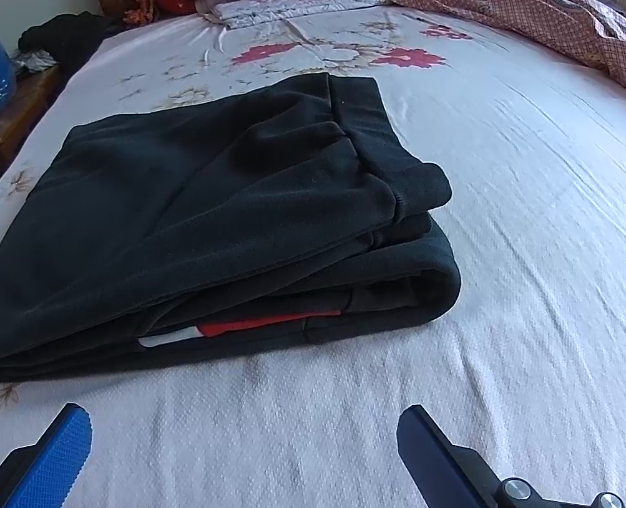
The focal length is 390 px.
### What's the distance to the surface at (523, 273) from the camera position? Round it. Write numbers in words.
twenty-two centimetres

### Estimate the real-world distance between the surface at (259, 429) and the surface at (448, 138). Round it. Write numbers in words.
twenty-nine centimetres

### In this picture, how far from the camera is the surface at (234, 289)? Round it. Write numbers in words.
seventeen centimetres

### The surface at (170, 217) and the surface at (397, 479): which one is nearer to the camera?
the surface at (397, 479)

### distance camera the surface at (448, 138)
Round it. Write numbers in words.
thirty-three centimetres

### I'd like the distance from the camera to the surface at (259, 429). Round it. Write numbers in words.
sixteen centimetres

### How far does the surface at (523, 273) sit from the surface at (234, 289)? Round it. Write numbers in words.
seventeen centimetres

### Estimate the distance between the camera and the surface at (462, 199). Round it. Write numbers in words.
twenty-seven centimetres

